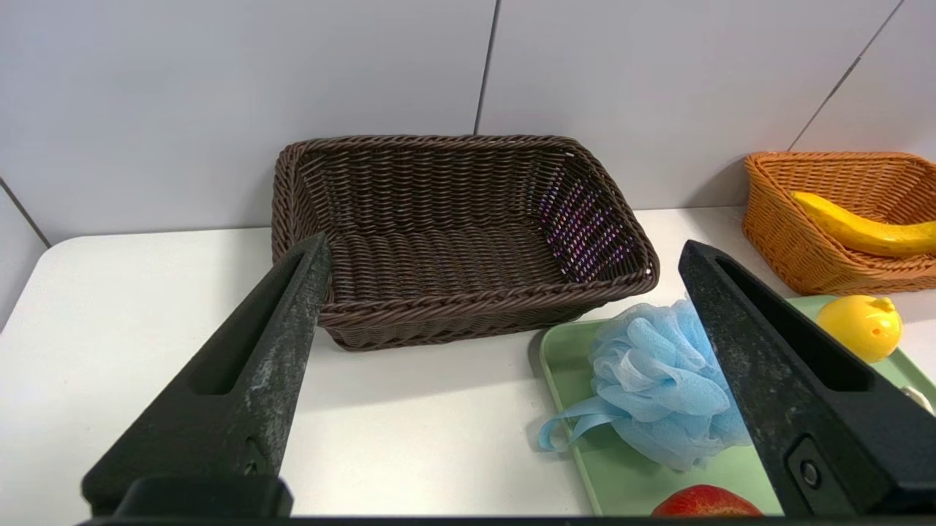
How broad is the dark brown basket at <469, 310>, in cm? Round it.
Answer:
19 cm.
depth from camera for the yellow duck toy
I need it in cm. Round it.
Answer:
35 cm.
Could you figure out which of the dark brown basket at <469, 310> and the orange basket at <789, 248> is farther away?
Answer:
The orange basket.
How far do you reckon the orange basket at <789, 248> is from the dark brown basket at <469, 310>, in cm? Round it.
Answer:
40 cm.
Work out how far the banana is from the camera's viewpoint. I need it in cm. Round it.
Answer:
55 cm.
